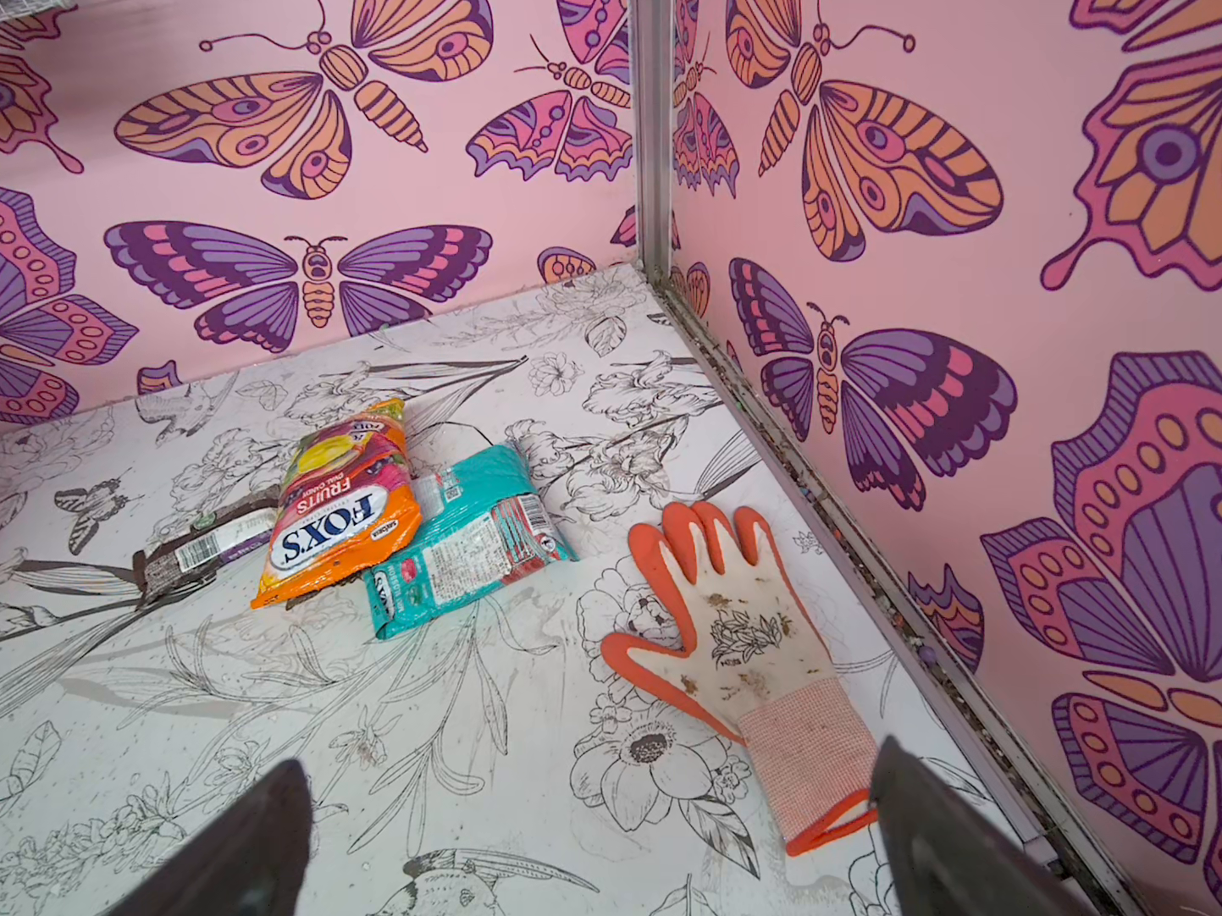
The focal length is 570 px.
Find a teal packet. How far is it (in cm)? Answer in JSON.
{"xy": [489, 538], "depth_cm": 42.9}
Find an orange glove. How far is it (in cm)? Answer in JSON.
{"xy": [749, 676], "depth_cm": 35.6}
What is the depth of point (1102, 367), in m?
0.259
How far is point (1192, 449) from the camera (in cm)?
23.4
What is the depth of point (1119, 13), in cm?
21.8
